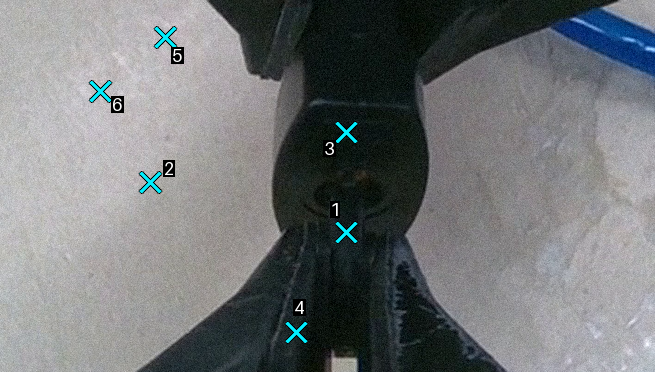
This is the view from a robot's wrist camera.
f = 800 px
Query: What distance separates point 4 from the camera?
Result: 3.7 inches.
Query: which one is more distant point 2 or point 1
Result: Point 2.
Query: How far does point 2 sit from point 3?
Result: 4.2 inches.
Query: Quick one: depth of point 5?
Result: 9.4 inches.
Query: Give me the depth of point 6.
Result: 9.3 inches.
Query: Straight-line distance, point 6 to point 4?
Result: 6.3 inches.
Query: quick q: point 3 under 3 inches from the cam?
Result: No.
